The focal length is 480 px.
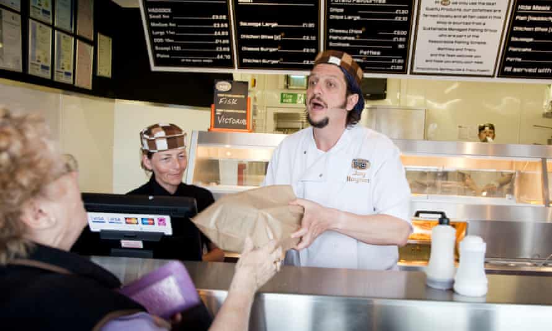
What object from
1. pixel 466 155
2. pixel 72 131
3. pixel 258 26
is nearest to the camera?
pixel 466 155

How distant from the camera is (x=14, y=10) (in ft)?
9.99

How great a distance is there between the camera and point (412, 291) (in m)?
1.17

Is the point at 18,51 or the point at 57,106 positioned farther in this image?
the point at 57,106

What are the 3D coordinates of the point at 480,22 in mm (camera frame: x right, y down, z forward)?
(1374, -965, 3242)

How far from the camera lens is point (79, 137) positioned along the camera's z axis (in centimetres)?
414

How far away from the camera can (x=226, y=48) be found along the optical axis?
3.46 meters

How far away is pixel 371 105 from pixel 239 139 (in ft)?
13.0

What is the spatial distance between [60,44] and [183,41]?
39.5 inches

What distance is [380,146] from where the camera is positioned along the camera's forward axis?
183 cm

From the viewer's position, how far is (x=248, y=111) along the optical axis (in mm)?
3160

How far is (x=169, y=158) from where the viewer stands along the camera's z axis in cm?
211

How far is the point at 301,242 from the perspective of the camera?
1.30m

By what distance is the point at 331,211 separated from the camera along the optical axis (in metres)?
1.45

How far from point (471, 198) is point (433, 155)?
37 centimetres

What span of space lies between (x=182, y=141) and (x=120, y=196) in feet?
3.05

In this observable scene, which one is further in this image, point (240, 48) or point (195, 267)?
point (240, 48)

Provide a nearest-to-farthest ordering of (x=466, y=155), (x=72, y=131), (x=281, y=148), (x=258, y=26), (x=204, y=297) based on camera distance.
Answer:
(x=204, y=297) < (x=281, y=148) < (x=466, y=155) < (x=258, y=26) < (x=72, y=131)

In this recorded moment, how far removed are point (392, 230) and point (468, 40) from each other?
219cm

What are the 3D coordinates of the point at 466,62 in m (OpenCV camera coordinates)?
(1.32, -0.71, 3.35)

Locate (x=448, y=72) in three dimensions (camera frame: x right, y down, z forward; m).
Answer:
(1.21, -0.65, 3.38)

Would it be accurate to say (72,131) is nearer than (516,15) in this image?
No

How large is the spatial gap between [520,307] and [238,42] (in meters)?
2.75
